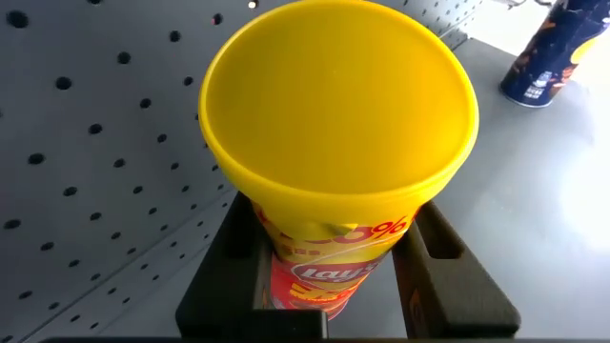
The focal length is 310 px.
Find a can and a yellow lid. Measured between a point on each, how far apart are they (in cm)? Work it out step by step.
Can: pixel (575, 24), depth ≈ 32.1 cm
Yellow lid: pixel (337, 103), depth ≈ 6.5 cm
Difference in the image plane ≈ 30.7 cm
Depth difference = 32.1 - 6.5 = 25.6 cm
Total distance = sqrt(difference in the image plane^2 + depth difference^2) = sqrt(30.7^2 + 25.6^2) = 40.0 cm
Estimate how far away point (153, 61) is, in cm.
16.3
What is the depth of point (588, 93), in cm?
42.3
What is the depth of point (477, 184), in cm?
32.2
